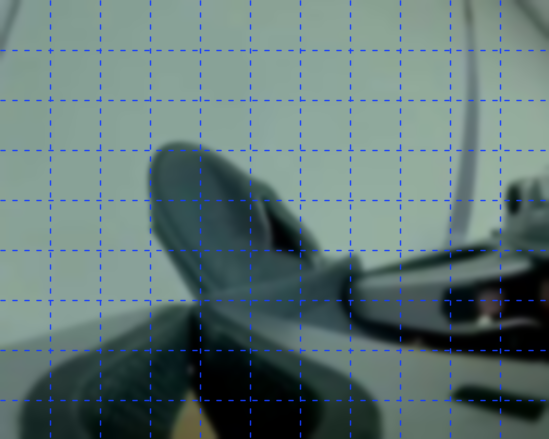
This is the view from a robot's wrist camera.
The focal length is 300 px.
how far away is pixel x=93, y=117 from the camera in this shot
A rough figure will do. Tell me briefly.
Roughly 57 cm from the viewpoint.
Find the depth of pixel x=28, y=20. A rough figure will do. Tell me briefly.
About 44 cm from the camera.
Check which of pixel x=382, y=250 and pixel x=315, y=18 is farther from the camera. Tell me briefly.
The farther one is pixel x=382, y=250.
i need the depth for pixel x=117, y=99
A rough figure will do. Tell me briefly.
I'd say 59 cm.
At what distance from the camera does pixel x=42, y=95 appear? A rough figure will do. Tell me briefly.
It's about 50 cm away.
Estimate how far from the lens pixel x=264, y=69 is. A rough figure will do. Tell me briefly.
76 cm, roughly.
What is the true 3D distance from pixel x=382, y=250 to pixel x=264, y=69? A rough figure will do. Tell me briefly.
approx 73 cm
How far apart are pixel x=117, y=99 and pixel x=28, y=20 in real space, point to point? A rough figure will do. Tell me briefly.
It's about 32 cm.
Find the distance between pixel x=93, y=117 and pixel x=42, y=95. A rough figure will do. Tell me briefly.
Somewhere around 14 cm.
